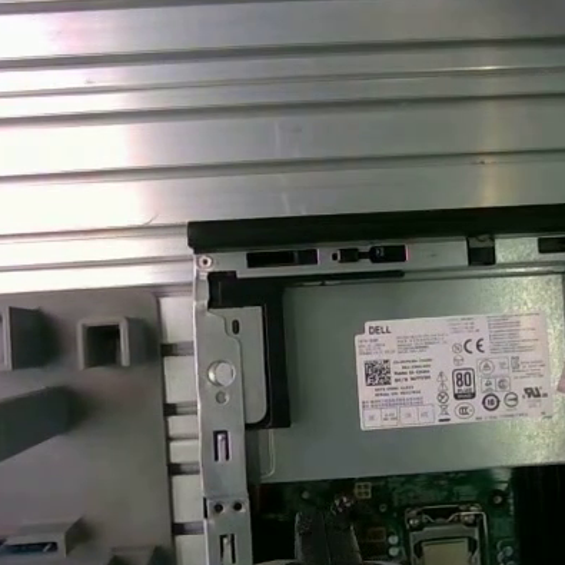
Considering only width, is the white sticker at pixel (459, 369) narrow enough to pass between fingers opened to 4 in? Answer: Yes.
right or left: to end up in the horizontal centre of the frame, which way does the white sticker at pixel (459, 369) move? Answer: Left.
